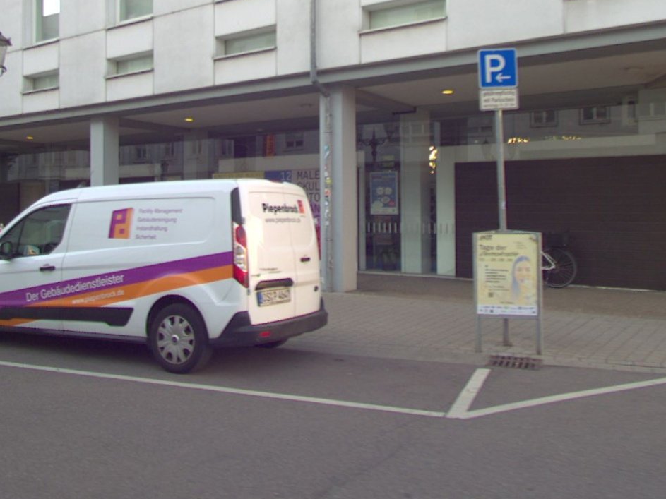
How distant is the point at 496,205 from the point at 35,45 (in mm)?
11459

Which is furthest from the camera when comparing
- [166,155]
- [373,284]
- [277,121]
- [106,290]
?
[166,155]

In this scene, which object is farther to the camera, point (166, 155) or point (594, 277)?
point (166, 155)

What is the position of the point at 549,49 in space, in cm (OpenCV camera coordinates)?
(295, -268, 977)

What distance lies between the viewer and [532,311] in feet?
24.9

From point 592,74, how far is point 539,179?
2.29 m

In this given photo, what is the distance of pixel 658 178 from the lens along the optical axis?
1189 centimetres

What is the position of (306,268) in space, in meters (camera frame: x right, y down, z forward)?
(-0.27, 0.18, 7.12)

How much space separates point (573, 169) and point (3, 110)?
520 inches

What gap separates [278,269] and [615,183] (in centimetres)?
775

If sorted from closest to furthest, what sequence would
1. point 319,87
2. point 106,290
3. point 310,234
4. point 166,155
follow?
1. point 106,290
2. point 310,234
3. point 319,87
4. point 166,155

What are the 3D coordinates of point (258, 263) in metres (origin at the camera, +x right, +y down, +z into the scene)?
(-0.68, 0.12, 6.40)

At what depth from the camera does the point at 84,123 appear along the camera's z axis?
16393 millimetres

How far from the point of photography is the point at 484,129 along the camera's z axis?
18159 millimetres

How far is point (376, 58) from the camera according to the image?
1105 centimetres

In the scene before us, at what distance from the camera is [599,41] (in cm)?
938

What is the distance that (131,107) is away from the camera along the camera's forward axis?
14.4 meters

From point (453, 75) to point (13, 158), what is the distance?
18.2m

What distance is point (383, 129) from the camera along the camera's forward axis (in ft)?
58.9

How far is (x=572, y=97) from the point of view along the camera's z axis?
13133 mm

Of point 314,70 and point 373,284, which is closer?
point 314,70

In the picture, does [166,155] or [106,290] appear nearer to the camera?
[106,290]

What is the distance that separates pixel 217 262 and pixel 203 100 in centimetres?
781
